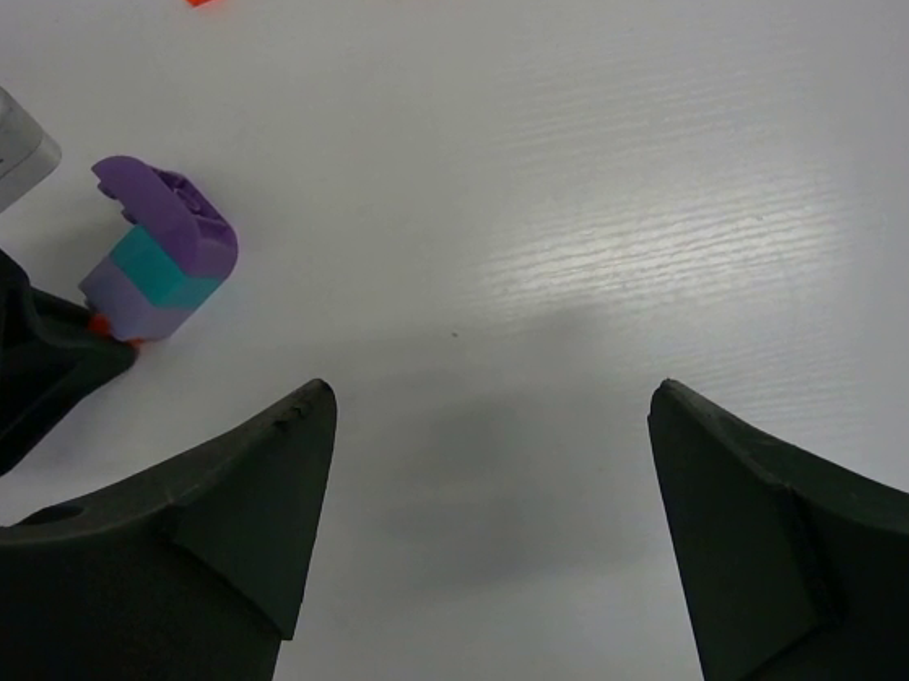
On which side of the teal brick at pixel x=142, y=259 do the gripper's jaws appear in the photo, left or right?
right
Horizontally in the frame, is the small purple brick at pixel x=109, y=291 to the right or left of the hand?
left
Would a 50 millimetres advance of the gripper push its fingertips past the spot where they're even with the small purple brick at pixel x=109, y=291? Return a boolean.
False
